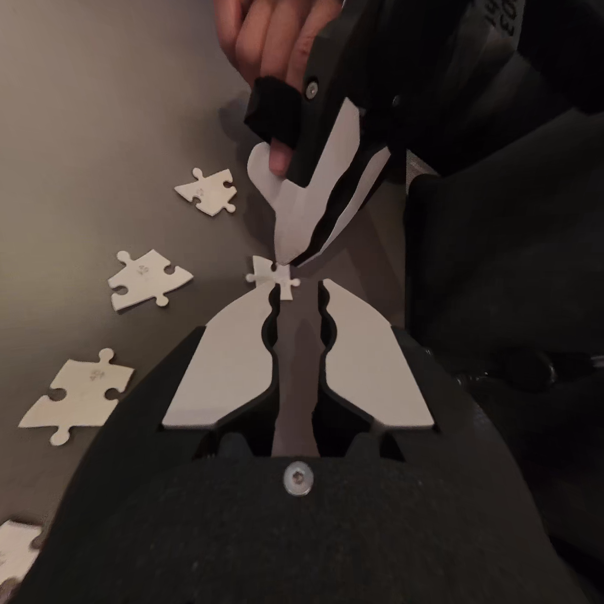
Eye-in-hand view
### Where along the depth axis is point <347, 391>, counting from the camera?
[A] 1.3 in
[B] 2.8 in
B

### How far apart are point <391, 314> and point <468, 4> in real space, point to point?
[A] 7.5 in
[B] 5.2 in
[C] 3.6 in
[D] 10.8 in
A

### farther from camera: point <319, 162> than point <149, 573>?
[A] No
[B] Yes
B

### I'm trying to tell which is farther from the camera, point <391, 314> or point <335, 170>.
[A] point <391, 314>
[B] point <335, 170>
A

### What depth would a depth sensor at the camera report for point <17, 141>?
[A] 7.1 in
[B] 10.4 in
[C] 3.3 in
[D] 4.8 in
D

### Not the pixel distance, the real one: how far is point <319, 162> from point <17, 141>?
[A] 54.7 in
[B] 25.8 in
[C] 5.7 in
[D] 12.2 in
C

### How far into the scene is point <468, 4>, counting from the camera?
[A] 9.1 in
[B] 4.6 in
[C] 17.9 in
B

